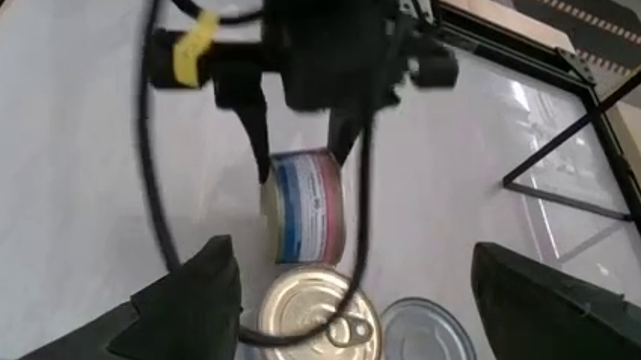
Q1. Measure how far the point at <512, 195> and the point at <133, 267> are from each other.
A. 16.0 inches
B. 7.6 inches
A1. A

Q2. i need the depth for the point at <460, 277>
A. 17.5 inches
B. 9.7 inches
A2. A

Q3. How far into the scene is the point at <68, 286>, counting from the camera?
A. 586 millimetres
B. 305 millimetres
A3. B

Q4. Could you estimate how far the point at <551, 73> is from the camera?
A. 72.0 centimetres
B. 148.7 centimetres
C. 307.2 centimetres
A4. A

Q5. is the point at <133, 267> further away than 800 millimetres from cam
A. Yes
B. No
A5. B

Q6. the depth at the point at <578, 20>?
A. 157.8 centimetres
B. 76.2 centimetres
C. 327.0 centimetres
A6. C

